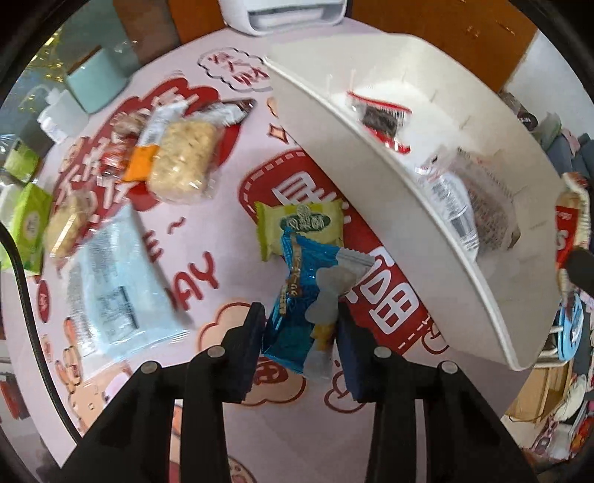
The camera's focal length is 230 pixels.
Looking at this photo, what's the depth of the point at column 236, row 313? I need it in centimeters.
Approx. 17.0 cm

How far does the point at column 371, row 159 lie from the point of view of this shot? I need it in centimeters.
Approx. 12.1 cm

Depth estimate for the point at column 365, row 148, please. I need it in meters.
Approx. 0.119 m

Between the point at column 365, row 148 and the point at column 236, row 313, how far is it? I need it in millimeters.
Approx. 147 mm

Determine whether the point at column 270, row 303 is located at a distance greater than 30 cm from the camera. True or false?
False

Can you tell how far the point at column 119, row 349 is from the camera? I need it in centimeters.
Approx. 12.9 cm

